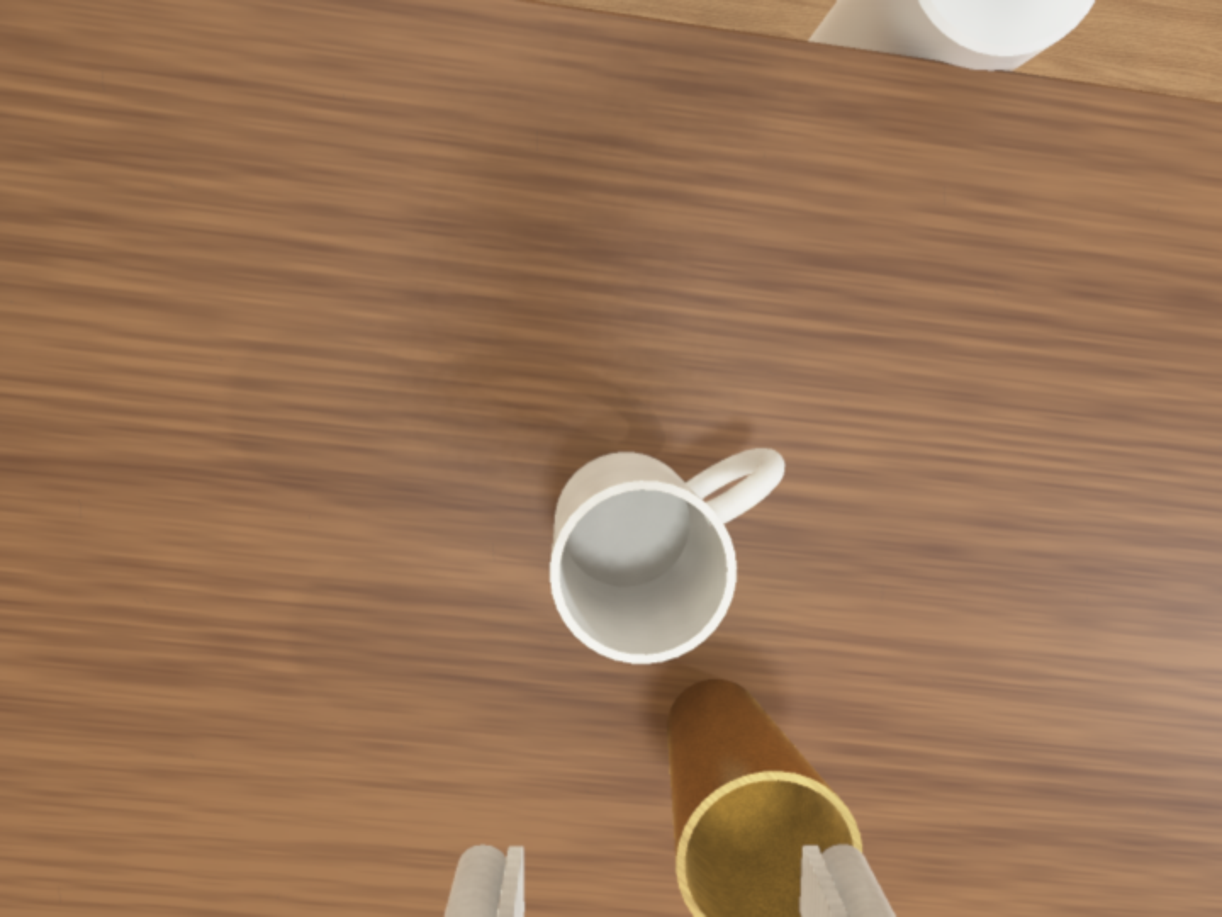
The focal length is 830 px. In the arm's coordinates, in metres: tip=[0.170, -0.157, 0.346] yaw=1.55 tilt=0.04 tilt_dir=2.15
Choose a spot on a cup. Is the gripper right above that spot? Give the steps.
Cup: pixel (752, 819)
Spot straight below the gripper: (596, 518)
Offset right in the picture ≈ 0.069 m
Offset up in the picture ≈ -0.125 m
Picture right, in the arm's axes = (cos(yaw), sin(yaw)) = (cos(1.55), sin(1.55)) = (0.021, 1.000)
Picture up, in the arm's axes = (-sin(yaw), cos(yaw)) = (-1.000, 0.021)
Move = offset right × picture right + offset up × picture up = 0.069 × (0.021, 1.000) + (-0.125) × (-1.000, 0.021) = (0.126, 0.066) m
New position = tip + move = (0.170, -0.157) + (0.126, 0.066) = (0.296, -0.091) m
Distance to move = √(0.126² + 0.066²) = 0.142 m
Lined up (within 0.02 m)? 0.142 ≥ 0.02, so no
